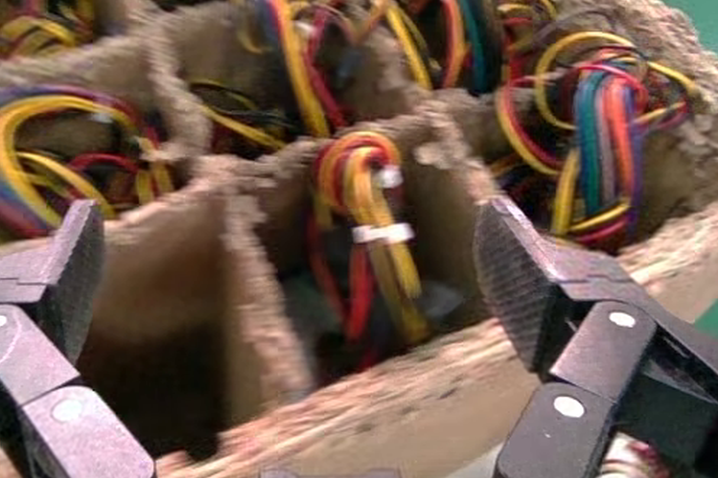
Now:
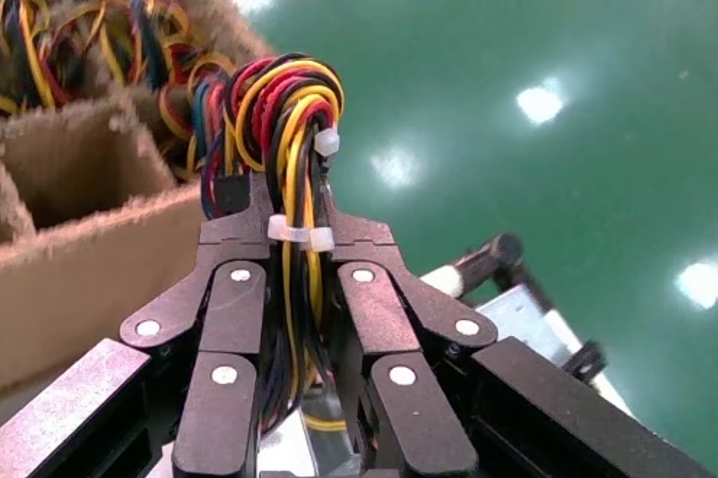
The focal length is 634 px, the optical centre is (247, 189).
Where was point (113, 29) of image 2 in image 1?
[402, 0]
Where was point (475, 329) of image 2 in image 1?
on the gripper
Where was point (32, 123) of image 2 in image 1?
[296, 161]
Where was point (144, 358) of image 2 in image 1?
on the gripper
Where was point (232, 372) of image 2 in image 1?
on the gripper
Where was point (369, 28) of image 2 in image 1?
out of view
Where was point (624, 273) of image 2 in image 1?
out of view
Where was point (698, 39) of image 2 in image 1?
out of view
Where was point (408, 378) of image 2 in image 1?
on the gripper
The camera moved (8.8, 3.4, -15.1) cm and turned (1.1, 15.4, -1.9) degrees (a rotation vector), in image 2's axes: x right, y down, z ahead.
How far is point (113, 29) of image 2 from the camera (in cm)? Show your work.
Match in image 1: (402, 0)
Lens distortion: small
With the camera's turn undone = (402, 0) rotated by (-1.1, -15.4, 1.9) degrees = (234, 21)
Shift in x = 234 - 113 = 121 px
Pixels from centre = 234 - 247 = -13 px
Depth = (focal length * move right - pixels from centre * move ahead) / shift = (634 * 8.8 - (-13) * (-15.1)) / 121 = (5579.2 - 196.3) / 121 = 5382.9 / 121 = 44.5 cm
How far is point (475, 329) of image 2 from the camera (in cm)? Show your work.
Match in image 1: it moves with the camera, so can't triangulate
Estimated depth: about 10.0 cm
